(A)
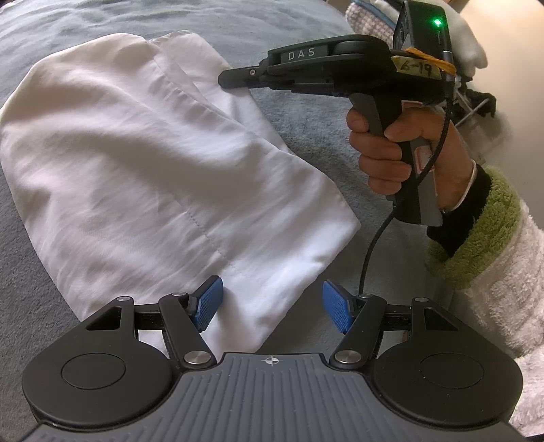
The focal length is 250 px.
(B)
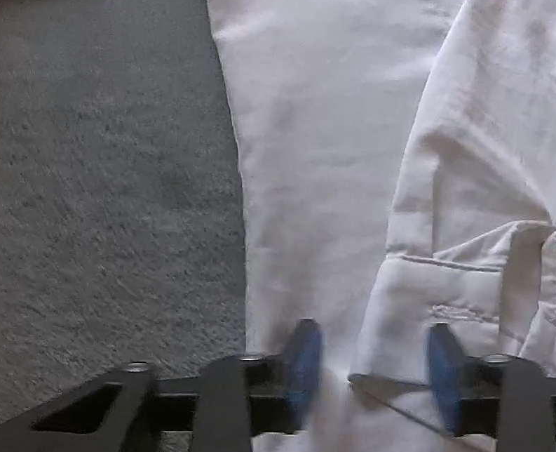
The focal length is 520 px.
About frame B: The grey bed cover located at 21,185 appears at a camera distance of 18.2cm.
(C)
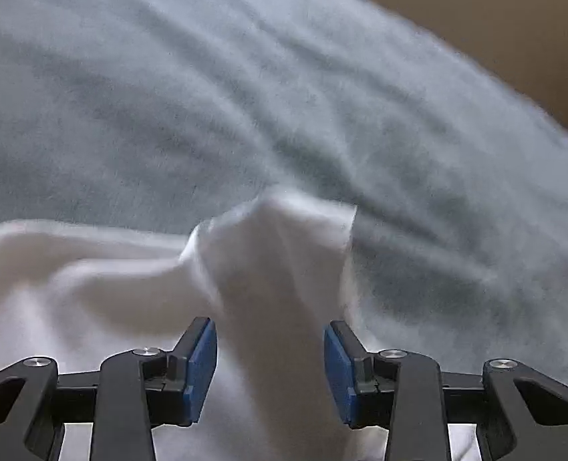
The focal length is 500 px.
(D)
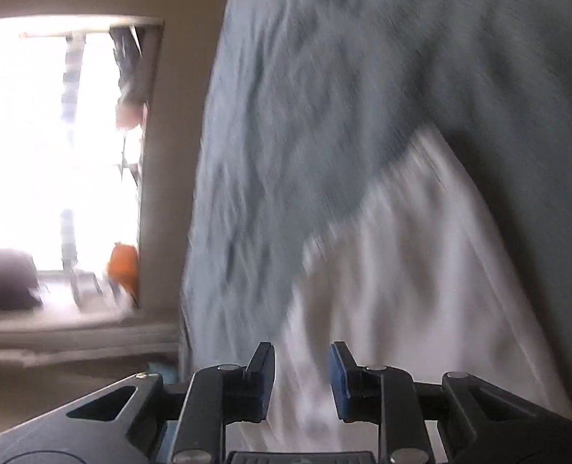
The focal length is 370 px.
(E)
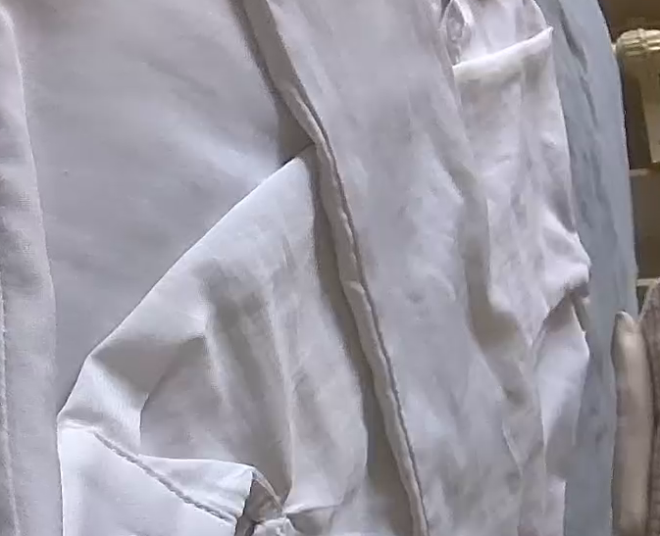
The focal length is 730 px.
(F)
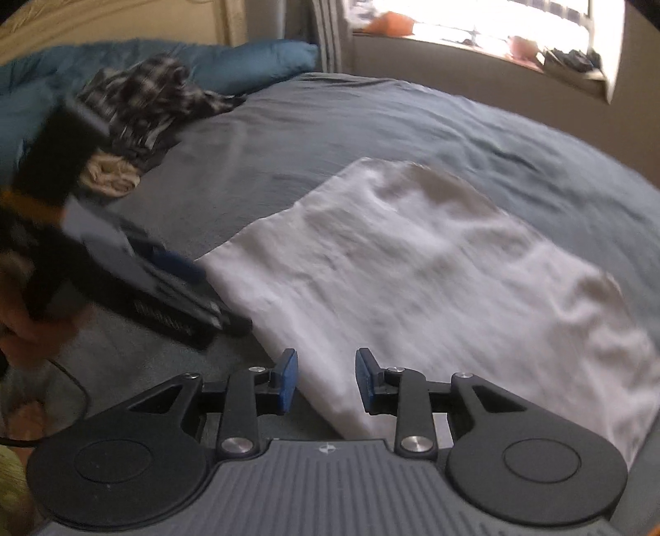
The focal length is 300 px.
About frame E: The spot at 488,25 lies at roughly 41.3cm from the camera.
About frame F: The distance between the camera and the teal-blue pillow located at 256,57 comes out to 76.5cm.
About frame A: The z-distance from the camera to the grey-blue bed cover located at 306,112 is 26.6cm.
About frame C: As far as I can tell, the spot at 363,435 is 15.6cm from the camera.
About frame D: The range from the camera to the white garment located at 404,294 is 20.0cm.
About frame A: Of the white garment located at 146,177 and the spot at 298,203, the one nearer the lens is the white garment located at 146,177.
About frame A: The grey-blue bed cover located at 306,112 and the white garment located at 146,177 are 19.1cm apart.
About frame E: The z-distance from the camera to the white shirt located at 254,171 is 18.6cm.
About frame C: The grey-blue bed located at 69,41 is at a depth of 26.8cm.
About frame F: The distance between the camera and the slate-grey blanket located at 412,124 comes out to 54.1cm.
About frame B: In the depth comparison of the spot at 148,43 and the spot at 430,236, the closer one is the spot at 430,236.
